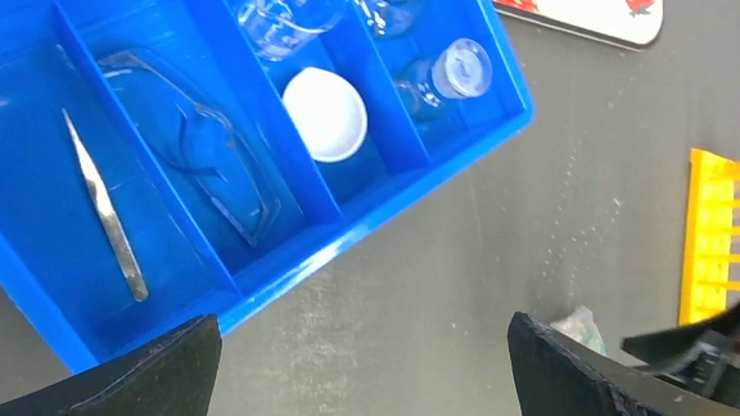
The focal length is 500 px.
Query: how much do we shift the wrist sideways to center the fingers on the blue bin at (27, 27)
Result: left 0.179 m
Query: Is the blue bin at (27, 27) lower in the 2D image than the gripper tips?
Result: no
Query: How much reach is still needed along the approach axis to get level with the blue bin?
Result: 0.182 m
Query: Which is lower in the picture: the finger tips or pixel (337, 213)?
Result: the finger tips
